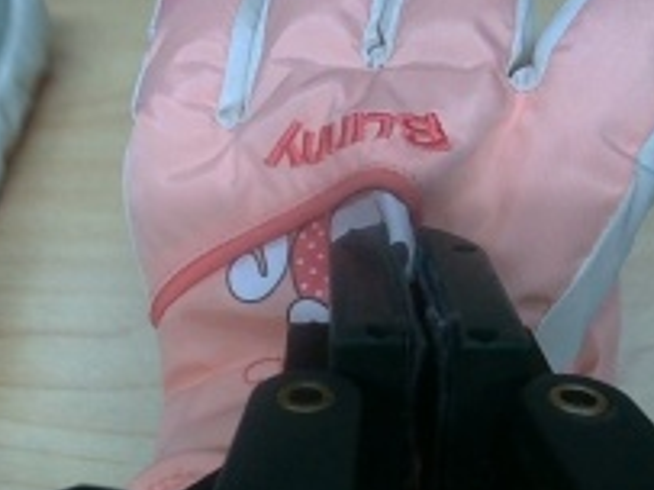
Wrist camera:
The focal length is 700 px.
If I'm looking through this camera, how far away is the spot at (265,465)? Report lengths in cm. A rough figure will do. around 6 cm
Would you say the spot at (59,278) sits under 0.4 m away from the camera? yes
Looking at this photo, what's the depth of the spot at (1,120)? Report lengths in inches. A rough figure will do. around 8 in
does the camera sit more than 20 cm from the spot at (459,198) no
